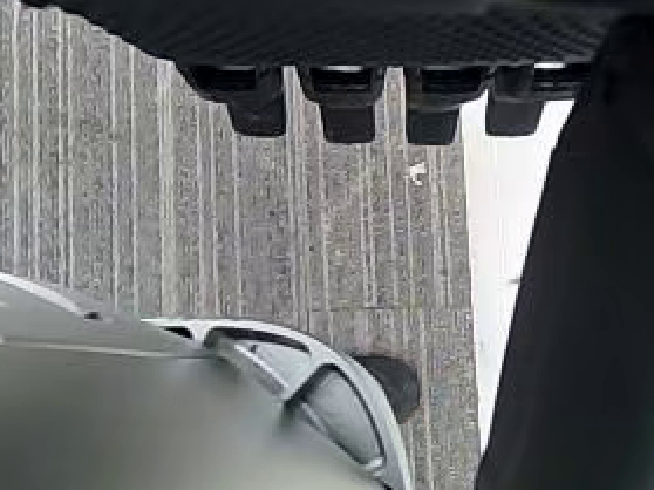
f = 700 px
Looking through the camera, the spot at pixel (467,383) is about 64 cm away.
In this image, the depth of the spot at pixel (41,141) is roughly 64 cm.
Relative to the camera, the spot at pixel (29,235) sits at a depth of 62 cm.
distance from the spot at pixel (29,235) to the spot at pixel (570,195) is roughly 63 cm
Comparing the spot at pixel (146,85) and the spot at pixel (584,52), the more distant object is the spot at pixel (146,85).
